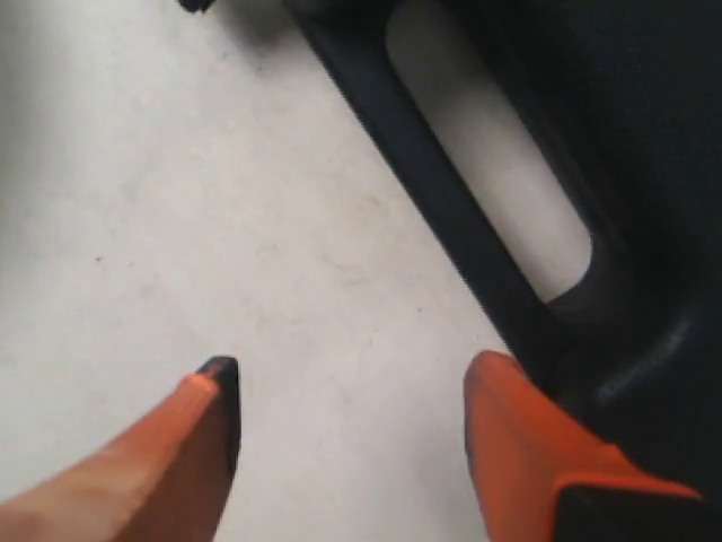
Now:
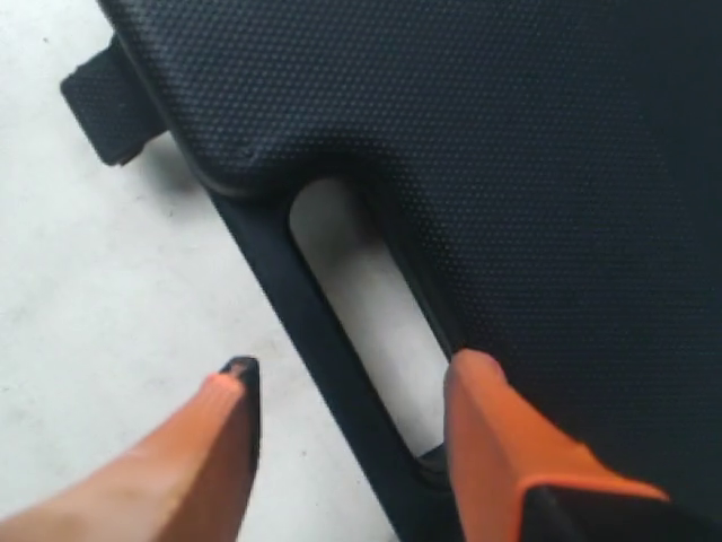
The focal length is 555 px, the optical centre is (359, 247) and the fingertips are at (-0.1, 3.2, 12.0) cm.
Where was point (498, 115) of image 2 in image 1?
out of view
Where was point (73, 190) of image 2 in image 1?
[160, 52]
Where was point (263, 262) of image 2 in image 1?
[362, 96]
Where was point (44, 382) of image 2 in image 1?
[164, 255]
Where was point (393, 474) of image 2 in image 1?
[519, 313]
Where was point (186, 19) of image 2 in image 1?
out of view
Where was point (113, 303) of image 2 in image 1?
[215, 171]
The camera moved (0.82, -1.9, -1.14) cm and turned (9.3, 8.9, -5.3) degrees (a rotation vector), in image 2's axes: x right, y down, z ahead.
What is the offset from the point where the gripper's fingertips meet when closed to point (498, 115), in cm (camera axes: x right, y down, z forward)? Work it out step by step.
Match in image 1: out of view, so can't triangulate
Depth by eye ≈ 13.8 cm
Right of the camera = (x − centre x) × depth / focal length = (498 − 359) × 13.8 / 555 = 3.5 cm
Down from the camera = (y − centre y) × depth / focal length = (115 − 247) × 13.8 / 555 = -3.3 cm
Offset = (right, down, depth) − fingertips = (3.5, -3.3, 13.8) − (-0.1, 3.2, 12.0) = (3.6, -6.5, 1.8) cm
Is that point where the fingertips would close? no
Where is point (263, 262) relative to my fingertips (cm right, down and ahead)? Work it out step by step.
Match in image 1: (362, 96)
Lens distortion: small
Corrected for the turn = (362, 96) rotated by (-9.3, -8.9, 5.3) degrees = (286, 185)
Parallax in y = 185 − 262 = -77 px
Pixels from centre = 185 − 247 = -62 px
Depth = (focal length × move down − pixels from centre × move ahead) / parallax = (555 × (-1.9) − (-62) × (-1.14)) / (-77) = (-1054.5 − 70.68) / (-77) = -1125.18 / (-77) = 14.6 cm
Right of the camera = (x − centre x) × depth / focal length = (263 − 359) × 14.6 / 555 = -2.5 cm
Down from the camera = (y − centre y) × depth / focal length = (262 − 247) × 14.6 / 555 = 0.4 cm
Offset = (right, down, depth) − fingertips = (-2.5, 0.4, 14.6) − (-0.1, 3.2, 12.0) = (-2.4, -2.8, 2.6) cm
Is that point where the fingertips would close? no
